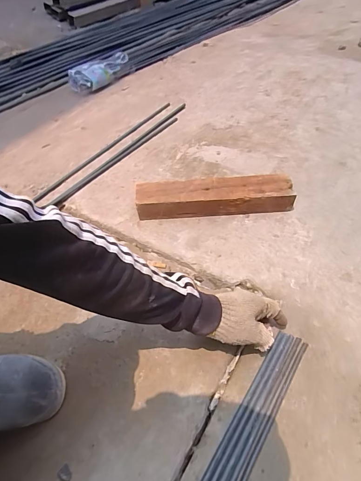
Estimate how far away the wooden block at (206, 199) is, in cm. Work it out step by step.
Edges: (135, 201), (294, 192)
Real span ≈ 35.3 cm
Span in pixels = sqrt((294 - 135)^2 + (201 - 192)^2) = 159 px
Focal length ≈ 310 px
Depth = focal length * real span / span in pixels = 310 * 35.3 / 159 = 68.8 cm
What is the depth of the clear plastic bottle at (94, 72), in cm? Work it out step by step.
Edges: (68, 82), (128, 61)
Real span ≈ 23.8 cm
Span in pixels = sqrt((128 - 68)^2 + (82 - 61)^2) = 64 px
Depth = focal length * real span / span in pixels = 310 * 23.8 / 64 = 115.3 cm
